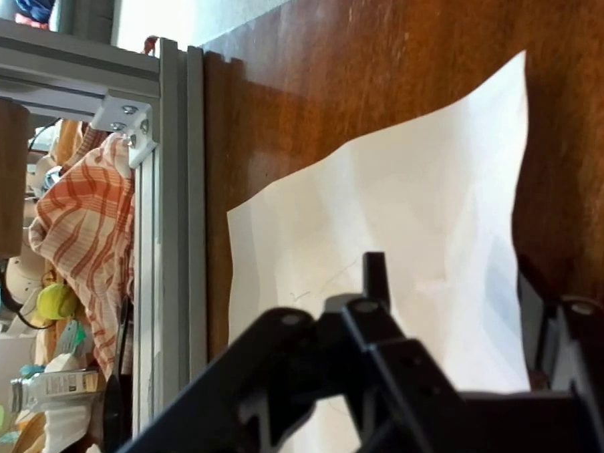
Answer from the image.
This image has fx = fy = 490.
**Please tell me whether the point at (45, 176) or the point at (262, 57) is farther from the camera.**
The point at (45, 176)

**camera-to-point at (297, 283) minus camera-to-point at (387, 303)? [centimetres]**
17.3 cm

**The point at (548, 11) is it farther from camera than the point at (441, 181)?**
No

**How far off is the point at (387, 303) from the point at (248, 77)? [centimetres]**
30.0 cm

**How far is it from the point at (262, 57) over to the point at (548, 11)? [centimetres]**
23.7 cm

**how far apart the point at (297, 283) and the point at (441, 181)
[centimetres]**
12.8 cm

**Please tell me the depth of the point at (248, 77) as seen from the camera. [centimetres]**
39.2 cm

